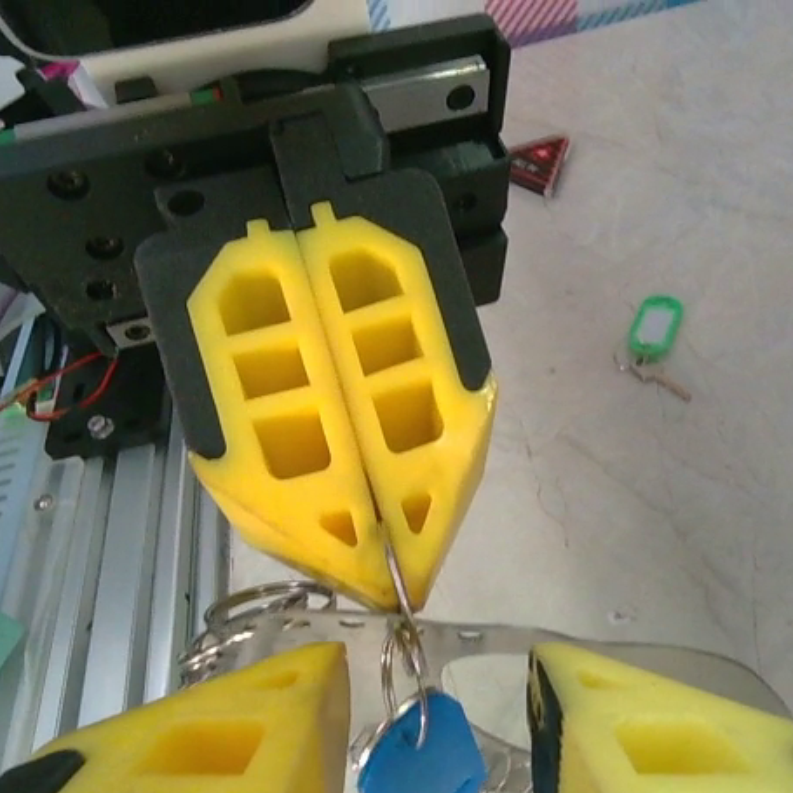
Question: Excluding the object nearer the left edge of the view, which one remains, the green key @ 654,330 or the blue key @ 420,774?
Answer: the green key

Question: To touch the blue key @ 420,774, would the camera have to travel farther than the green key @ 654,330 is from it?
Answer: no

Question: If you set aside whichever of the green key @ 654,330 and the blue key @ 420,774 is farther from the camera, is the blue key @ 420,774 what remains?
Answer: yes

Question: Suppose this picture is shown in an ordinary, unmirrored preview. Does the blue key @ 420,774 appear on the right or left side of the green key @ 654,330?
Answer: left

